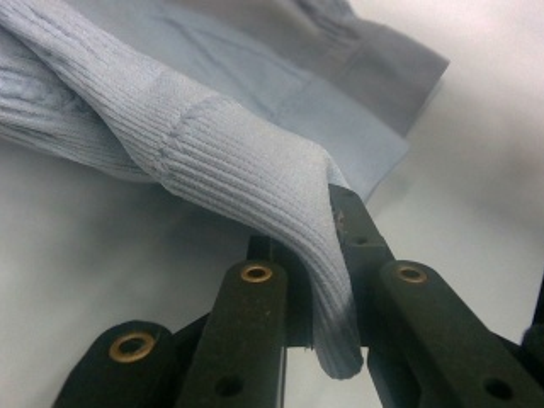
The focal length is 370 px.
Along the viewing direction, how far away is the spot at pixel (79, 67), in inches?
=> 3.8 in
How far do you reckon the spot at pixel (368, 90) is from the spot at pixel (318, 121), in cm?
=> 4.9 cm
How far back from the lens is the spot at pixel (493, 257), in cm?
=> 20.1 cm
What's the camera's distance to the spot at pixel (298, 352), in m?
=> 0.154 m
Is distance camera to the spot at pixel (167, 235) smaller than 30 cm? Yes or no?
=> yes
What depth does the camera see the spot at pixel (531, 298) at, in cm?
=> 19.3 cm
